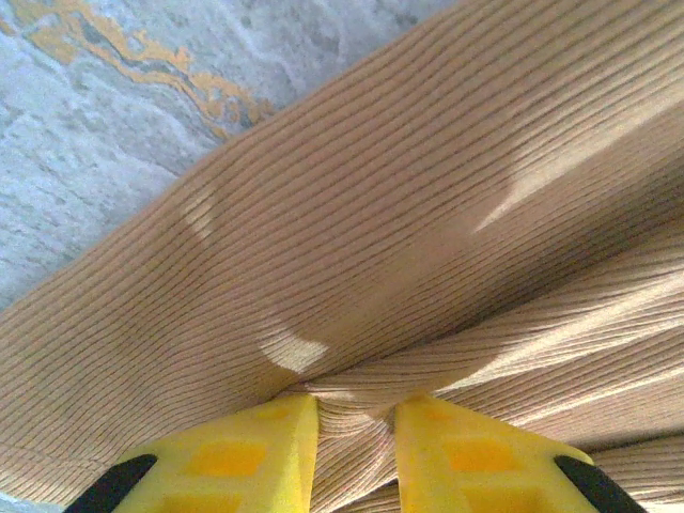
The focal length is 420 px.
I need to line up with the ribbed tan cloth at (406, 214). How far sideways in metres? -> 0.008 right
What up/down adjustment of the end effector, in its own frame, centers it on the ribbed tan cloth at (406, 214) in metres? -> 0.049 up
